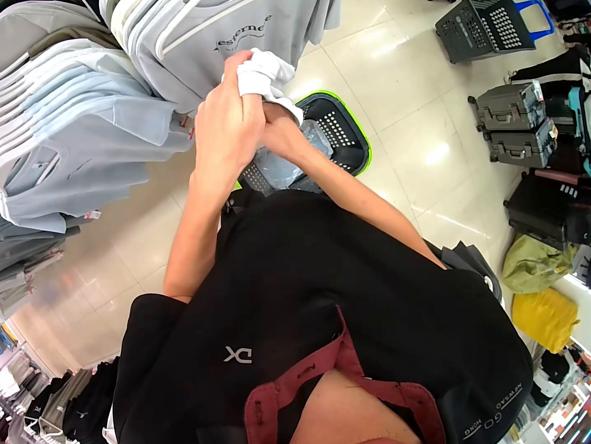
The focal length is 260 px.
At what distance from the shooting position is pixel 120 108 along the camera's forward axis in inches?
14.55

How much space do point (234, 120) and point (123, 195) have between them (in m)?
0.975

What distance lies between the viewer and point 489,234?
2043 mm

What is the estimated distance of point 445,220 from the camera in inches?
70.24

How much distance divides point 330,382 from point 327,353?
0.029 m

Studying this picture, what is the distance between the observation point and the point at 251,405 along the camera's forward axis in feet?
0.426

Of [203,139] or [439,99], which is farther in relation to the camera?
[439,99]

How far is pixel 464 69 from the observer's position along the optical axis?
1.557m

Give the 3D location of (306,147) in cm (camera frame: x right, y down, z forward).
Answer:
(1.6, -10.7, 35.7)

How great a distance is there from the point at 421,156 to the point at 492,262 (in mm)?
1595

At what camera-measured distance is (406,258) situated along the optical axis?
0.305 meters

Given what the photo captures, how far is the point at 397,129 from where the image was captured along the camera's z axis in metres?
1.517

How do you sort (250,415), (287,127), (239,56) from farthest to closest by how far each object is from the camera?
(287,127), (239,56), (250,415)

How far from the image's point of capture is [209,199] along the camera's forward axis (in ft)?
0.818

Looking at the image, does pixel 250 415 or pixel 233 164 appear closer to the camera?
pixel 250 415

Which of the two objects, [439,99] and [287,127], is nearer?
[287,127]

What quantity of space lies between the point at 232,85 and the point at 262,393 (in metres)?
0.255

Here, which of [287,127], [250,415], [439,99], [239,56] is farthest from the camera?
[439,99]

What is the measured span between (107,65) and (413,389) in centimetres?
67.7

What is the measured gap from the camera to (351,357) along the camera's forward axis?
19.6 centimetres

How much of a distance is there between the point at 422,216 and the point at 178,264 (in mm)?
1805

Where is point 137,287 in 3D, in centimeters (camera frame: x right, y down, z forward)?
(-114.0, 49.6, 155.8)

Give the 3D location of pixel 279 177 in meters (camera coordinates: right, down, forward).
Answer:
(-0.093, -0.254, 1.446)
